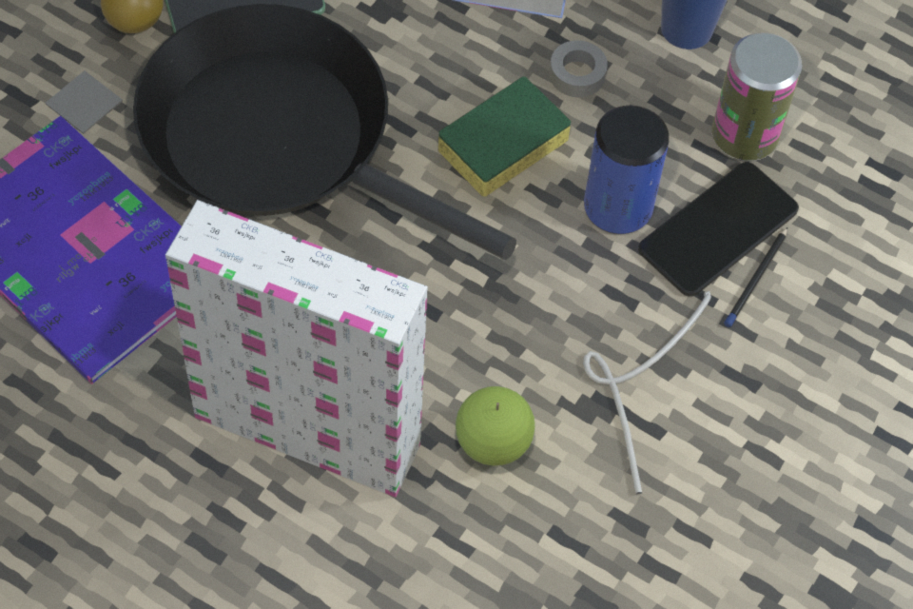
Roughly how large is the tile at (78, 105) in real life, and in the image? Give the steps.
Actual size ≈ 5.0 cm
Edge pixels: (64, 118), (102, 86)
Size in pixels = √((102 - 64)² + (118 - 86)²) = 50 px
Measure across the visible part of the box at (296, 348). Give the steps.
Actual size ≈ 21.6 cm
Edge pixels: (174, 302), (421, 395)
Size in pixels = √((421 - 174)² + (395 - 302)²) = 264 px
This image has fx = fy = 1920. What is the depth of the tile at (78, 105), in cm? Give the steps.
Distance = focal length · actual size / size in pixels = 1920 · 5.0 / 50 = 192.0 cm
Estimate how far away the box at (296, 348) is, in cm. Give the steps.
Distance = focal length · actual size / size in pixels = 1920 · 21.6 / 264 = 157.1 cm
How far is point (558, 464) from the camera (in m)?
1.69
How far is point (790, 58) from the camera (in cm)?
176.6
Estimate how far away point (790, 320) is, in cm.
176.8
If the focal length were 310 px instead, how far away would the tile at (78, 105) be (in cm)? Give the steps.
Distance = focal length · actual size / size in pixels = 310 · 5.0 / 50 = 31.0 cm
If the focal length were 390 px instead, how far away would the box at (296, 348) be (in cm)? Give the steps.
Distance = focal length · actual size / size in pixels = 390 · 21.6 / 264 = 31.9 cm
